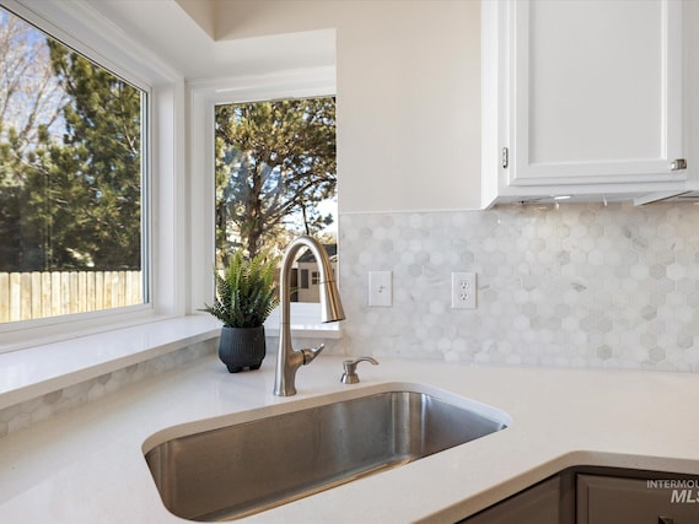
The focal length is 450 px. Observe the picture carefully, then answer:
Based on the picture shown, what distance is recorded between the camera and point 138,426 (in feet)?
3.01

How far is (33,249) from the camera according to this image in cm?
124

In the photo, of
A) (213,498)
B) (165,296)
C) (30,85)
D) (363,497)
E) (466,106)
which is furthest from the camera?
(165,296)

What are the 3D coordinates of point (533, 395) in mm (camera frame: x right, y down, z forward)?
(460, 335, 1137)

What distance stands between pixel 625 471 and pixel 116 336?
1.34 metres

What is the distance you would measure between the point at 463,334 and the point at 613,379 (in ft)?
1.41

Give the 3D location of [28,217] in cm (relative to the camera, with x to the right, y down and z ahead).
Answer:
(-88, -12, 123)

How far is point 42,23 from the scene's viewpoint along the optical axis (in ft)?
4.18

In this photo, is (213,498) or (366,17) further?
(366,17)

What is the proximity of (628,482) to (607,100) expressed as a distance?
848mm

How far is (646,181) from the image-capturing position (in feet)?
3.59

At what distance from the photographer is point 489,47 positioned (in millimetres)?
1277

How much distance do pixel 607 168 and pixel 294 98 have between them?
1.21 metres

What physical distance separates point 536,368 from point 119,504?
1181mm

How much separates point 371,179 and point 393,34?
49 centimetres

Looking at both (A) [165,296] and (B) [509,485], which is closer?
(B) [509,485]

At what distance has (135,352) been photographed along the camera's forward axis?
46.0 inches

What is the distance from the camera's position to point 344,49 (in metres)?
1.54

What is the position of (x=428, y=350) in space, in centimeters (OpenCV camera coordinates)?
(26, 29, 149)

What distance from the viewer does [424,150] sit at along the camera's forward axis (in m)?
1.49

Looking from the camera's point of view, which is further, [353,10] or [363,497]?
[353,10]

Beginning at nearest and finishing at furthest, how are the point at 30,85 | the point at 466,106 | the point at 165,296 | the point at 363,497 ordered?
1. the point at 363,497
2. the point at 30,85
3. the point at 466,106
4. the point at 165,296

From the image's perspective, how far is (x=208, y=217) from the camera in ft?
6.28
